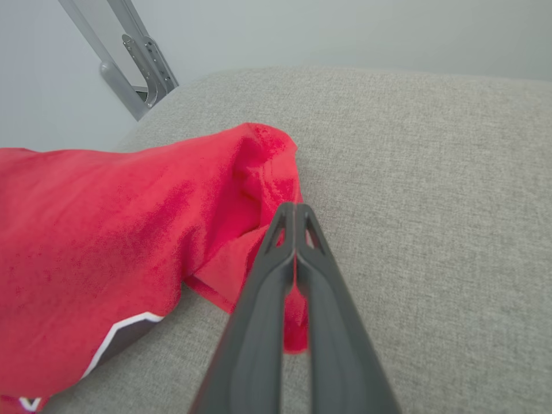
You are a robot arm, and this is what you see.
Is the point at 266,213 less than 0.07 m away from where the picture was taken?
[a] Yes
[b] No
[b]
How far from the camera would you say the point at 21,87 is?
[a] 0.666 m
[b] 0.457 m
[b]
Looking at this photo, what's the depth of the point at 112,302?
[a] 0.018 m
[b] 0.034 m
[c] 0.065 m
[d] 0.124 m
[d]
